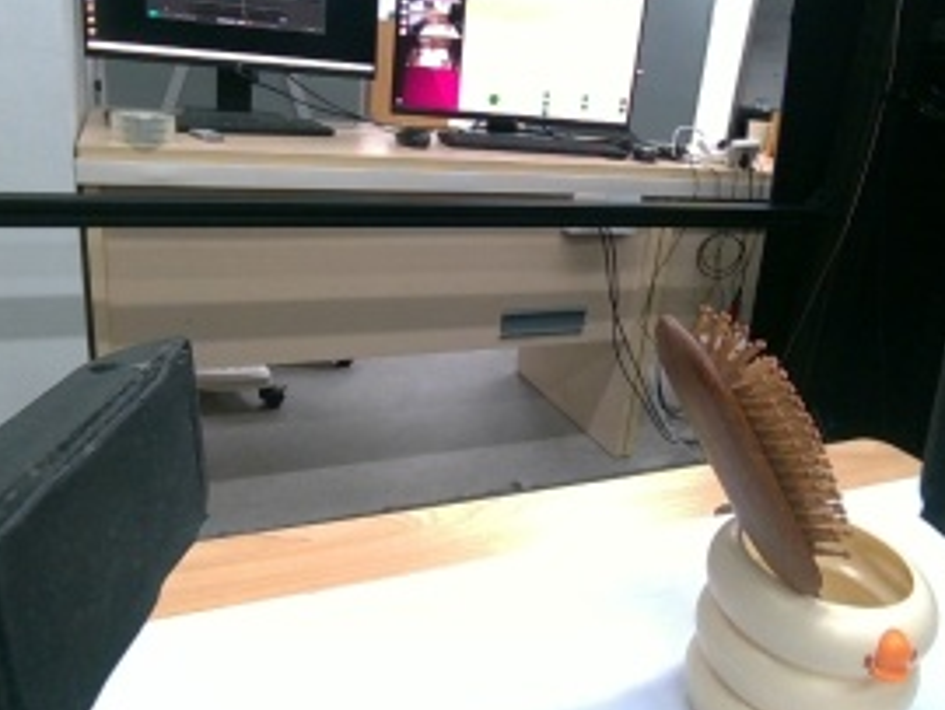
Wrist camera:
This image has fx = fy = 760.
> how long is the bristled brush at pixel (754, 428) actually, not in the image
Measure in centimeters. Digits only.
10.9
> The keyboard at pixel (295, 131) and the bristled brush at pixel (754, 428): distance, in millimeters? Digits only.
1435
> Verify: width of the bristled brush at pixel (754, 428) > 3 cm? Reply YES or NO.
YES
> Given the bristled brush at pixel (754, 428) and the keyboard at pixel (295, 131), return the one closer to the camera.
bristled brush
